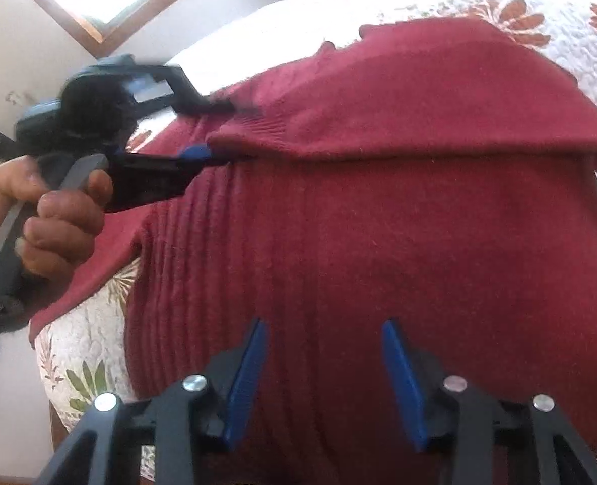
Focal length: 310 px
Operator: Looking at this photo, what's the depth of the surface at <143, 409>? In meters, please. Tell me briefly.
Robot: Its depth is about 0.07 meters.
Operator: How far is the surface at <472, 432> from where the picture was taken? In meters, please. Tell me briefly.
Robot: 0.06 meters from the camera.
Operator: Compare the depth of the surface at <507, 194> and the surface at <289, 480>. Which is farther? Tell me briefly.
Robot: The surface at <289, 480> lies farther out.
Operator: Camera distance of the surface at <402, 252>? In meters, please. Tell me briefly.
Robot: 0.17 meters from the camera.
Operator: How far is the surface at <308, 249> from where the picture was taken? In meters, please. Tell me briefly.
Robot: Looks like 0.19 meters.
